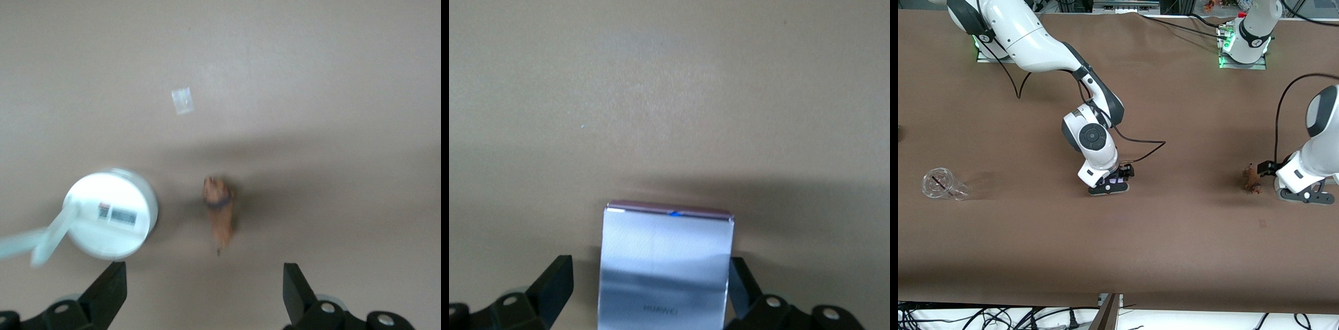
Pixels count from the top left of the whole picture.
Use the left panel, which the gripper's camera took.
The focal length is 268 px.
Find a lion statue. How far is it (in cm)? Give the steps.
Position in the image: (220, 219)
Edges: (208, 217), (233, 210)
Apparent size = sqrt((233 - 208)**2 + (217 - 210)**2) = 26 px
Real size ~ 3.3 cm
Distance = focal length * real size / apparent size = 268 * 3.3 / 26 = 34.0 cm
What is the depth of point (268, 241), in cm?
38.3
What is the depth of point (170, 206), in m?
0.379
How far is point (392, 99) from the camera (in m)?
0.331
